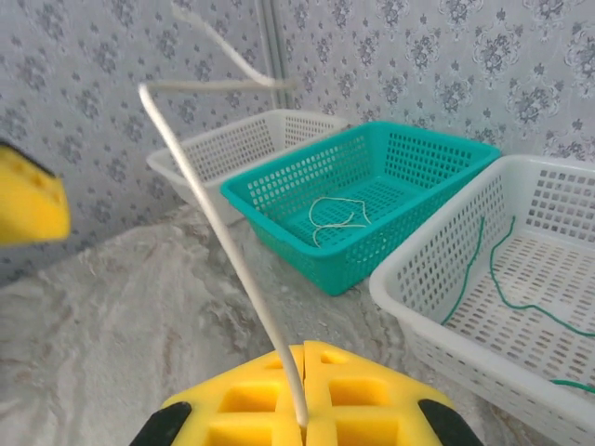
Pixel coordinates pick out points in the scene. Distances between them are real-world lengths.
Distance (the spot at pixel [0, 205], the spot at pixel [83, 283]) = 44.2 centimeters.
the spot at pixel [577, 418] depth estimate = 21.3 centimeters.
closer one (the spot at pixel [510, 286], the spot at pixel [62, 80]) = The spot at pixel [510, 286].
farther from lens, the spot at pixel [0, 205] or the spot at pixel [83, 283] = The spot at pixel [83, 283].
spatial distance the spot at pixel [76, 261] to the spot at pixel [62, 80] = 30.9 centimeters.
the spot at pixel [148, 290] range from camera = 53.4 centimeters.
the spot at pixel [76, 261] distance to camera = 62.8 centimeters.
